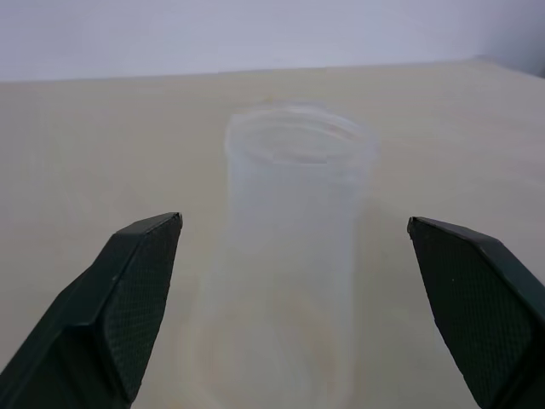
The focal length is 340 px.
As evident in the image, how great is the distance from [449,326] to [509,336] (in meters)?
0.019

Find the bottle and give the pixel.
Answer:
[289,256]

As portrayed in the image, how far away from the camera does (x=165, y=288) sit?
87 mm

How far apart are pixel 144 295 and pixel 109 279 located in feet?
0.040

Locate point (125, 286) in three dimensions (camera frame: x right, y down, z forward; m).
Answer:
(-0.028, 0.016, 0.063)

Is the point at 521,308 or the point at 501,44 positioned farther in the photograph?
the point at 501,44

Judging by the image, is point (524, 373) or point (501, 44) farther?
point (501, 44)

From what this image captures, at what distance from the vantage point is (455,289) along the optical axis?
0.253ft

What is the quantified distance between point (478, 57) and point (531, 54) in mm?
174

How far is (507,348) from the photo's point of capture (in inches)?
2.40

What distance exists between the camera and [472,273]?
0.233 feet

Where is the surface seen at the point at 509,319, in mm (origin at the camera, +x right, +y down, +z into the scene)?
(44, 21, 61)

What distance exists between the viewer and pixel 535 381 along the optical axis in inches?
2.22

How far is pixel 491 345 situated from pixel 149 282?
72mm

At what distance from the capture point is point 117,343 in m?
0.061

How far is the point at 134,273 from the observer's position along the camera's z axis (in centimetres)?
6.7

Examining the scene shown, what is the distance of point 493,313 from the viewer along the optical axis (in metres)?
0.064
